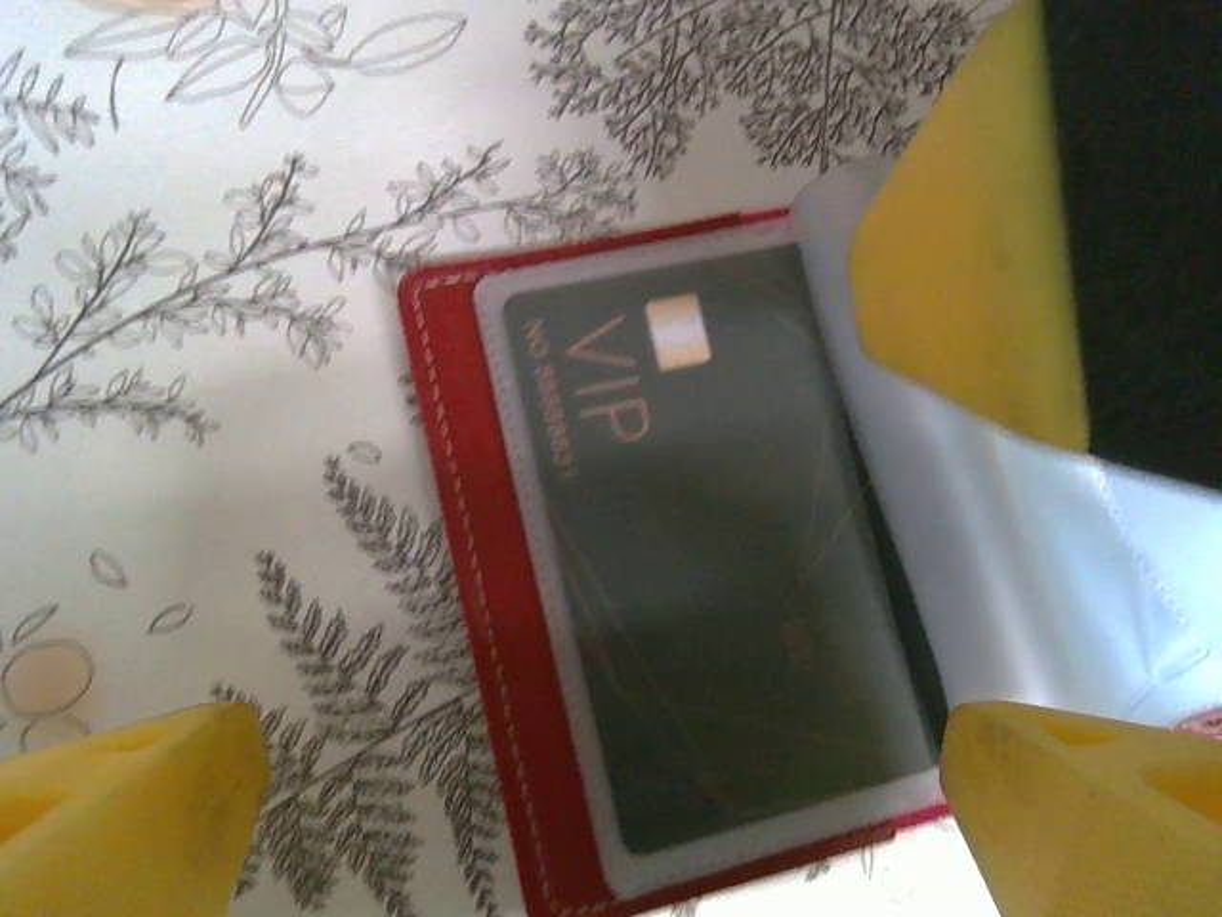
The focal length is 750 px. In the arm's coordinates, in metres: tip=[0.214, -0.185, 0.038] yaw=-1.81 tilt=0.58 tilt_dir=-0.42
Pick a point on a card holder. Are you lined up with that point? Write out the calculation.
Card holder: pixel (512, 629)
Spot straight below the gripper: (617, 704)
Error right in the picture ~ -0.016 m
Error up in the picture ~ 0.011 m
Picture right, in the arm's axes = (cos(yaw), sin(yaw)) = (cos(-1.81), sin(-1.81)) = (-0.237, -0.972)
Picture up, in the arm's axes = (-sin(yaw), cos(yaw)) = (0.972, -0.237)
Move = error right * picture right + error up * picture up = -0.016 * (-0.237, -0.972) + 0.011 * (0.972, -0.237) = (0.014, 0.013) m
Target = tip + move = (0.214, -0.185) + (0.014, 0.013) = (0.228, -0.172) m
Length of the move = sqrt(0.014**2 + 0.013**2) = 0.019 m
Lined up (within 0.02 m)? 0.019 < 0.02, so yes
